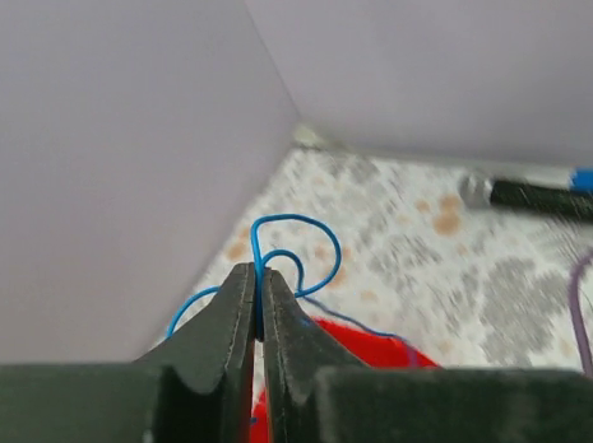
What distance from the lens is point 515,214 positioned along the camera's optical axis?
70.8 centimetres

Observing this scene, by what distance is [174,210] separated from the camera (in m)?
0.81

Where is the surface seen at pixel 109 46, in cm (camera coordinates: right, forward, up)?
(-25.5, 66.2, 23.9)

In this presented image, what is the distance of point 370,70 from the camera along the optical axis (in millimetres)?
806

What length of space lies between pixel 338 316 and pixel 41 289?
15.97 inches

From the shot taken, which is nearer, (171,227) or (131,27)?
(131,27)

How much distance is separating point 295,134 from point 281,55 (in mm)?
176

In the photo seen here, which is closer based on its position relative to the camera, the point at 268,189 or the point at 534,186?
the point at 534,186

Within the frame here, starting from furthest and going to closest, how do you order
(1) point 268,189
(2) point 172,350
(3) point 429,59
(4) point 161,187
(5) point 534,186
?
(1) point 268,189
(4) point 161,187
(3) point 429,59
(5) point 534,186
(2) point 172,350

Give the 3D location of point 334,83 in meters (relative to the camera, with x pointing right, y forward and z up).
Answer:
(0.067, 0.882, 0.243)

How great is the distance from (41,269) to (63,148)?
6.38 inches

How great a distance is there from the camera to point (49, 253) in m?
0.64

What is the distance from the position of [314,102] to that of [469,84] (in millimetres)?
321

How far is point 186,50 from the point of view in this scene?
2.525 ft

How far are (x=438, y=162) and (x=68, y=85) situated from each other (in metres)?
0.57

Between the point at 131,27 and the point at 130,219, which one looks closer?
the point at 131,27

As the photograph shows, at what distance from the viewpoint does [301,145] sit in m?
1.03

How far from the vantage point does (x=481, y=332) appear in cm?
61.8

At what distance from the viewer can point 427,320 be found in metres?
0.66

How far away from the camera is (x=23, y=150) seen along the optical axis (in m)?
0.59

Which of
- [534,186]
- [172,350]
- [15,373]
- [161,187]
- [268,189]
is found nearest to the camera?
[15,373]

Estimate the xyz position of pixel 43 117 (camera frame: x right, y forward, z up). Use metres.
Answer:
(-0.318, 0.608, 0.131)

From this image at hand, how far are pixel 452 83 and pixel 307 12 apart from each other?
0.815 feet
